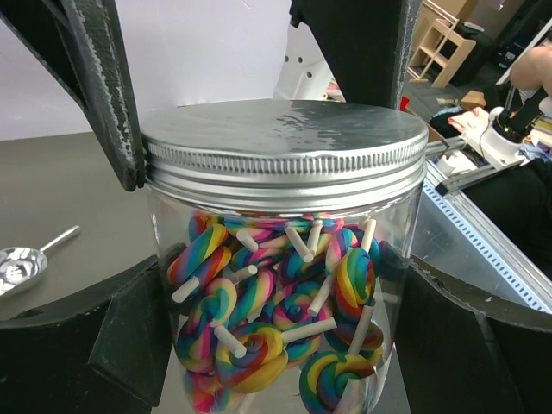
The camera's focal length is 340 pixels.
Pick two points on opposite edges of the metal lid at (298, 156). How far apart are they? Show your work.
Real span ≈ 6.5 cm
Edges: (147, 151), (423, 161)
Span in pixels = √((423 - 147)² + (161 - 151)²) = 276 px
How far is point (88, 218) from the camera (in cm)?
51.4
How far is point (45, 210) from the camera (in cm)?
50.1
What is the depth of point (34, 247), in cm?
46.1
